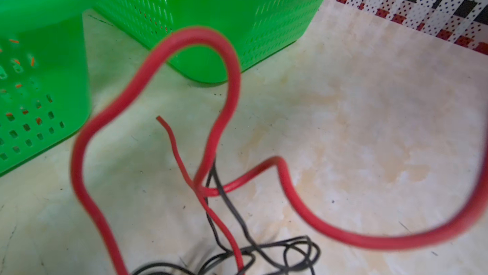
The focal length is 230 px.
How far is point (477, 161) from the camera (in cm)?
20.7
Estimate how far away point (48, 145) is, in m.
0.158
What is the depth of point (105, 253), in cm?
13.1
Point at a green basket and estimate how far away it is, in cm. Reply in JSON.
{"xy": [260, 6], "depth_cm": 17.1}
